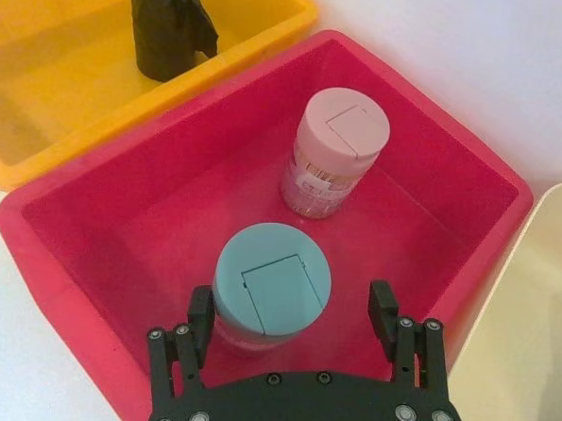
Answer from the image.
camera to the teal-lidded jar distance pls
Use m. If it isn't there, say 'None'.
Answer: 0.152m
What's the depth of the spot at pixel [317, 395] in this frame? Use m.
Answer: 0.106m
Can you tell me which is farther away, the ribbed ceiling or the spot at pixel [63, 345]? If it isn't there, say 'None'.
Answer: None
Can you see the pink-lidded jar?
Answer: yes
